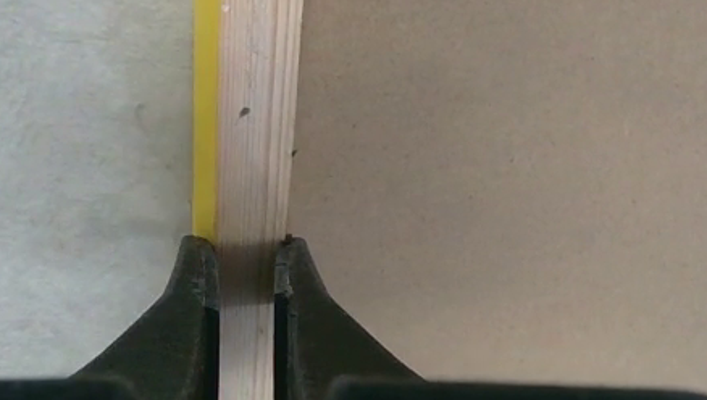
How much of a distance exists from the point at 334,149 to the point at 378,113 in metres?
0.013

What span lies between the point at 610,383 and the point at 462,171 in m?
0.103

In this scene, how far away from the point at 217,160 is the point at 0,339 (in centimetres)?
6.5

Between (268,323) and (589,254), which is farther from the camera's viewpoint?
(589,254)

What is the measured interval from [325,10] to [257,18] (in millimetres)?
18

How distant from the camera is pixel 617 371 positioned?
23.5 cm

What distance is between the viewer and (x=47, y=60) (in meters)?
0.126

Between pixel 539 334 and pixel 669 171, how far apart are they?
0.058 m

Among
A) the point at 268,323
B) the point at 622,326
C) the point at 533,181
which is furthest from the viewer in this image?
the point at 622,326

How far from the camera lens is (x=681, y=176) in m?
0.208

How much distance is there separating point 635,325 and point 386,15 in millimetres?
135

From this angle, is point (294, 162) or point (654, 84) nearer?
point (294, 162)

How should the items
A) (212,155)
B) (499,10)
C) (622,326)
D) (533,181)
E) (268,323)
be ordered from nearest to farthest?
1. (268,323)
2. (212,155)
3. (499,10)
4. (533,181)
5. (622,326)

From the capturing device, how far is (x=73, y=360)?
15.8 centimetres

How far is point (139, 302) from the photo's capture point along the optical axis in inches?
6.23

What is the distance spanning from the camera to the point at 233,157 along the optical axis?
14.0 cm

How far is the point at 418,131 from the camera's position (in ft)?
0.550

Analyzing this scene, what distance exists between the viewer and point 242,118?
5.44 inches

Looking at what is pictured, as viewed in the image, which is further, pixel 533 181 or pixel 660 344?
pixel 660 344

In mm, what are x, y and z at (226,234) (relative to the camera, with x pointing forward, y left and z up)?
(144, 27, -7)

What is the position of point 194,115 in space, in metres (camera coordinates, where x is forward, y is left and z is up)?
(0.141, 0.033, 0.017)

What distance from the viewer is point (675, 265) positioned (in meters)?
0.224

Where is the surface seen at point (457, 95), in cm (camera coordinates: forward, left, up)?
(16.8, -2.3, 2.4)
